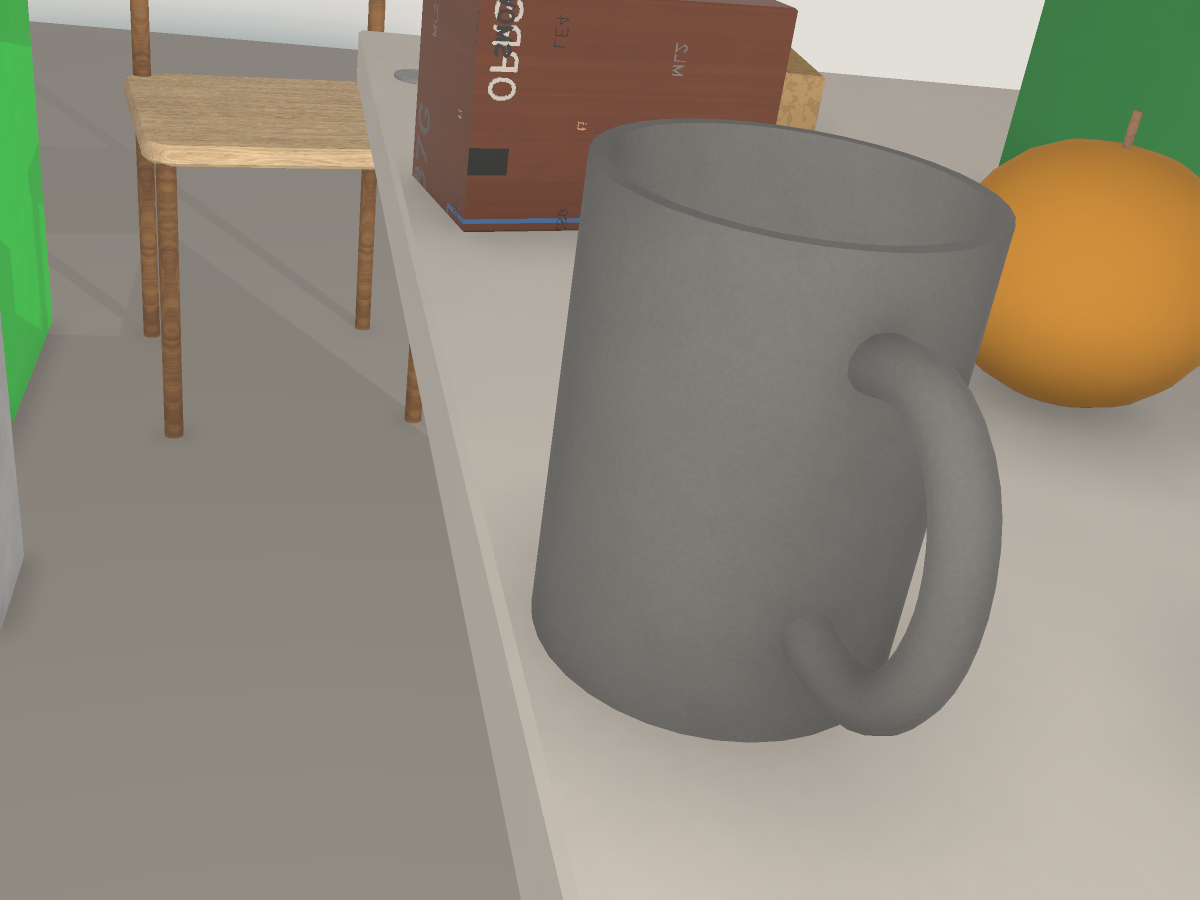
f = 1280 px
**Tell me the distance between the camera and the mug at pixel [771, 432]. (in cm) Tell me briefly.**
That's 19.5 cm.

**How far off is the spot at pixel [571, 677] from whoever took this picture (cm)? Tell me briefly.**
I'd say 23.3 cm.

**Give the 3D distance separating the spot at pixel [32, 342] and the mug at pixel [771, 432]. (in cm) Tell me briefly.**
I get 213.2 cm.

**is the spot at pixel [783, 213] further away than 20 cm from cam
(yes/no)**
yes

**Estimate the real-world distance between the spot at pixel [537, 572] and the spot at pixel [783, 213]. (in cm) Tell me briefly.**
Straight line: 8.4 cm.

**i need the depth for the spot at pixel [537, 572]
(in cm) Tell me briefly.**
Approximately 24.4 cm.

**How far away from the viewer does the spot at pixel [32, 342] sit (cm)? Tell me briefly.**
Roughly 209.2 cm.

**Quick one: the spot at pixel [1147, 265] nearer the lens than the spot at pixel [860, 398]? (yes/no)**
no

